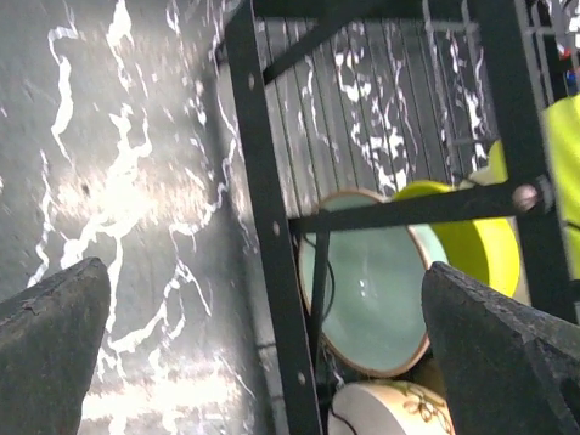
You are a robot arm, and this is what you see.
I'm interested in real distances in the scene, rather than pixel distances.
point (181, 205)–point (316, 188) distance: 108 millimeters.
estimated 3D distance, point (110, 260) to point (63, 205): 46 millimeters.
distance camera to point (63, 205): 330 millimeters.
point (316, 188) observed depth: 411 millimeters.
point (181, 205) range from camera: 364 millimeters.
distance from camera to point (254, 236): 385 millimeters.
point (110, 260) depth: 340 millimeters.
